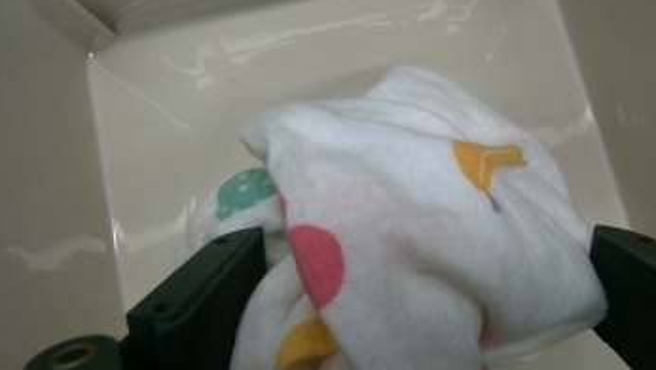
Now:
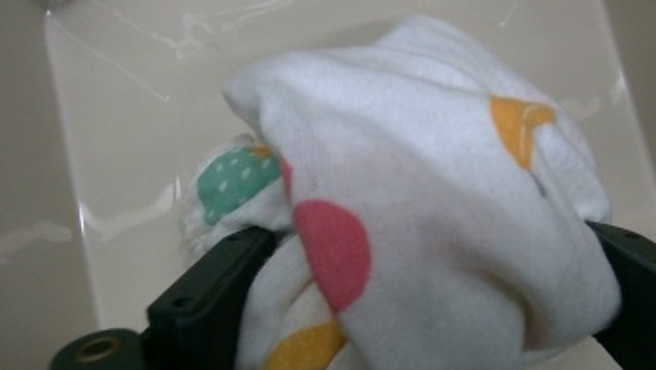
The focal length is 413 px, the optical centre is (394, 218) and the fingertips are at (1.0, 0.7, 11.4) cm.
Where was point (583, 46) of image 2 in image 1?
[554, 81]
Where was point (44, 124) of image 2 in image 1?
[85, 149]
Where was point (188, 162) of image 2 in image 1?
[203, 184]
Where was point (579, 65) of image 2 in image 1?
[551, 98]
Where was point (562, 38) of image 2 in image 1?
[536, 74]
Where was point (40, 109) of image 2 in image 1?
[82, 136]
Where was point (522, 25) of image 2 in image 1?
[502, 62]
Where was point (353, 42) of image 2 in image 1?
[348, 91]
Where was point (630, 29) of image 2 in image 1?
[595, 68]
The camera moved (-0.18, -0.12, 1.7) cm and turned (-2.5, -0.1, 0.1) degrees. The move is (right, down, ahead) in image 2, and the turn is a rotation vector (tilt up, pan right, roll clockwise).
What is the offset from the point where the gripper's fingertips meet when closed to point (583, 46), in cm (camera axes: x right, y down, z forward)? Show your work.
Same point in image 1: (554, 81)
Lens distortion: small
Corrected for the turn = (554, 81) rotated by (2.5, 0.1, -0.1) degrees = (557, 60)
Shift in x = 557 − 583 = -26 px
Pixels from centre = 557 − 394 = 163 px
Depth = (focal length × move right − pixels from centre × move ahead) / shift = (413 × (-0.18) − 163 × 1.7) / (-26) = (-74.34 − 277.1) / (-26) = -351.44 / (-26) = 13.5 cm
Right of the camera = (x − centre x) × depth / focal length = (583 − 394) × 13.5 / 413 = 6.2 cm
Down from the camera = (y − centre y) × depth / focal length = (46 − 218) × 13.5 / 413 = -5.6 cm
Offset = (right, down, depth) − fingertips = (6.2, -5.6, 13.5) − (1.0, 0.7, 11.4) = (5.2, -6.3, 2.1) cm
Is that point where the fingertips would close? no
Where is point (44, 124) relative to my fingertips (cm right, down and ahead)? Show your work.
Same point in image 1: (85, 149)
Lens distortion: small
Corrected for the turn = (85, 149) rotated by (2.5, 0.1, -0.1) degrees = (83, 131)
Shift in x = 83 − 44 = 39 px
Pixels from centre = 83 − 394 = -311 px
Depth = (focal length × move right − pixels from centre × move ahead) / shift = (413 × (-0.18) − (-311) × 1.7) / 39 = (-74.34 − (-528.7)) / 39 = 454.36 / 39 = 11.7 cm
Right of the camera = (x − centre x) × depth / focal length = (44 − 394) × 11.7 / 413 = -9.9 cm
Down from the camera = (y − centre y) × depth / focal length = (124 − 218) × 11.7 / 413 = -2.7 cm
Offset = (right, down, depth) − fingertips = (-9.9, -2.7, 11.7) − (1.0, 0.7, 11.4) = (-10.9, -3.4, 0.3) cm
Is that point where the fingertips would close? no
